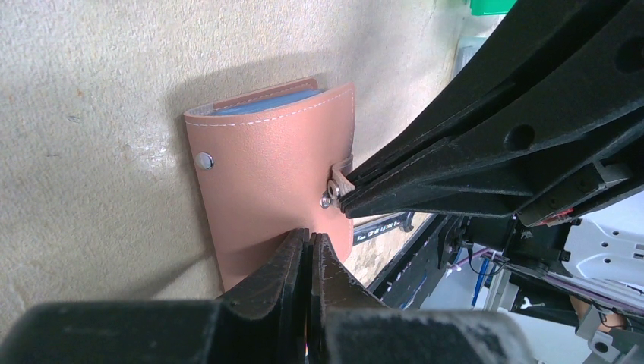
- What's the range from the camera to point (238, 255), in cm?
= 13.5
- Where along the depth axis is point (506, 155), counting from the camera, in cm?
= 10.5
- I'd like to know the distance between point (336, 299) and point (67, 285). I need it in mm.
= 88
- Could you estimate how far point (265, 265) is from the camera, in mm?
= 99
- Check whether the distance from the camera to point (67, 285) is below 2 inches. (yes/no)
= no
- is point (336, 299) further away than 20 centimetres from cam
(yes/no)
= no
